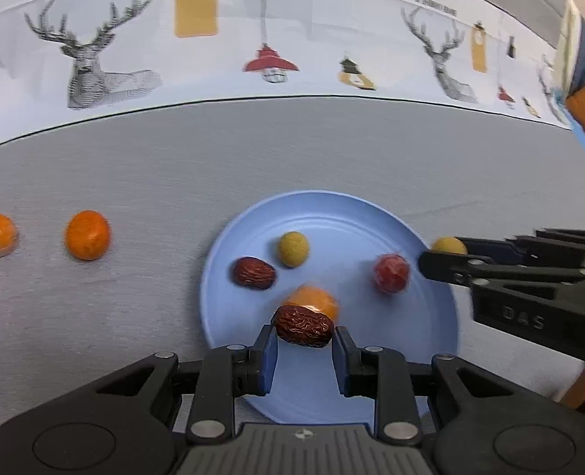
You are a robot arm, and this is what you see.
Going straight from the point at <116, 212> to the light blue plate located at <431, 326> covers 28.5cm.
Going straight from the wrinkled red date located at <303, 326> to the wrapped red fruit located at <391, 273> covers 12.3cm.
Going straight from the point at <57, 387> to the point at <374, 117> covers 46.4cm.
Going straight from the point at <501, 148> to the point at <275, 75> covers 41.5cm.
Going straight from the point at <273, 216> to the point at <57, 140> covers 26.5cm.
